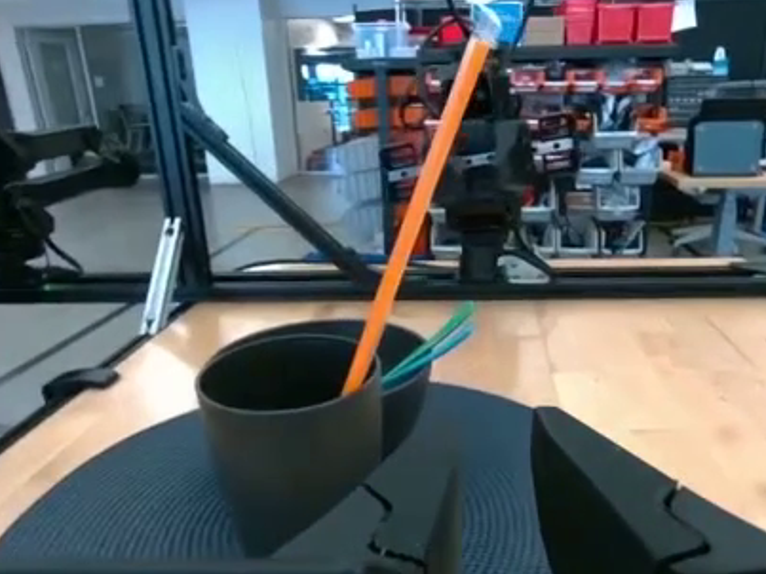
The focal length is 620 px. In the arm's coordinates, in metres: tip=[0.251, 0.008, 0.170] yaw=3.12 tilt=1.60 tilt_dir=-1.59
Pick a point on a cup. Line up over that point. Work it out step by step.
Cup: at (293, 436)
Where the gripper would land: below the picture
Gap right in the picture ≈ -0.065 m
Gap up in the picture ≈ 0.108 m
Picture right, in the arm's axes = (cos(yaw), sin(yaw)) = (cos(3.12), sin(3.12)) = (-1.000, 0.022)
Picture up, in the arm's axes = (-sin(yaw), cos(yaw)) = (-0.022, -1.000)
Move = gap right * picture right + gap up * picture up = -0.065 * (-1.000, 0.022) + 0.108 * (-0.022, -1.000) = (0.063, -0.109) m
Goal = tip + move = (0.251, 0.008) + (0.063, -0.109) = (0.314, -0.101) m
Length of the move = sqrt(0.063^2 + (-0.109)^2) = 0.126 m
Lined up before moving (within 0.02 m)? 0.126 >= 0.02, so no
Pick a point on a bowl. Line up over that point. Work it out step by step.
Bowl: at (403, 398)
Where the gripper would land: below the picture
Gap right in the picture ≈ -0.033 m
Gap up in the picture ≈ 0.237 m
Picture right, in the arm's axes = (cos(yaw), sin(yaw)) = (cos(3.12), sin(3.12)) = (-1.000, 0.022)
Picture up, in the arm's axes = (-sin(yaw), cos(yaw)) = (-0.022, -1.000)
Move = gap right * picture right + gap up * picture up = -0.033 * (-1.000, 0.022) + 0.237 * (-0.022, -1.000) = (0.028, -0.238) m
Goal = tip + move = (0.251, 0.008) + (0.028, -0.238) = (0.279, -0.230) m
Length of the move = sqrt(0.028^2 + (-0.238)^2) = 0.240 m
Lined up before moving (within 0.02 m)? 0.240 >= 0.02, so no
